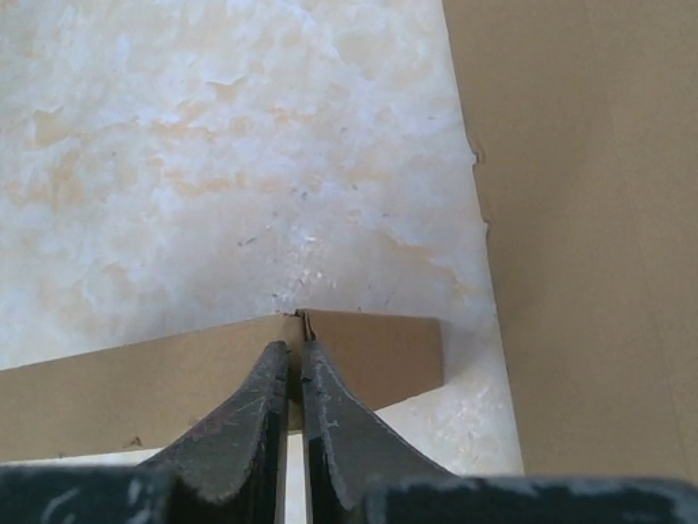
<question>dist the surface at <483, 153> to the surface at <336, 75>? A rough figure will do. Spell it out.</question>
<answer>Ninety-one millimetres.</answer>
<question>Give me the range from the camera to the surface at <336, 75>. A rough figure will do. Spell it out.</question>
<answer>Three hundred nine millimetres.</answer>
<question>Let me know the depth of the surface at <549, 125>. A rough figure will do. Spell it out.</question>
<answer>Two hundred sixty-three millimetres.</answer>
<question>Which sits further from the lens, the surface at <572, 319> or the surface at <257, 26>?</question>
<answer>The surface at <257, 26>.</answer>
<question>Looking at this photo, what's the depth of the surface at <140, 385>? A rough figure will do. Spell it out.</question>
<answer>One hundred sixty-four millimetres.</answer>
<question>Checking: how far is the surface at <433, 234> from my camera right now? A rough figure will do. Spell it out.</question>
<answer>Two hundred seventy-seven millimetres.</answer>
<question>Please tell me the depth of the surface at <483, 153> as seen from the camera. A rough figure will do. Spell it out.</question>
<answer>Two hundred seventy-three millimetres.</answer>
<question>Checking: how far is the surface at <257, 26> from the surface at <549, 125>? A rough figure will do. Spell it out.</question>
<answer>One hundred seventy-three millimetres.</answer>
